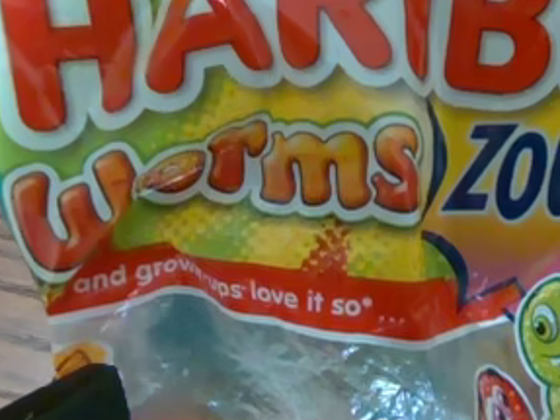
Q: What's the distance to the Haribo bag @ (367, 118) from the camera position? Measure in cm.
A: approx. 9.8 centimetres
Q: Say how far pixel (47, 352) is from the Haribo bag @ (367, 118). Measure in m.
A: approx. 0.085 metres
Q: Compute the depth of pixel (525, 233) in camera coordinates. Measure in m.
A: approx. 0.098 metres
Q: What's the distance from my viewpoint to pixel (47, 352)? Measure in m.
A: approx. 0.142 metres
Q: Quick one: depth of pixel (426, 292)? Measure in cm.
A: approx. 10.1 centimetres
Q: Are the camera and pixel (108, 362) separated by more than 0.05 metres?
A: yep
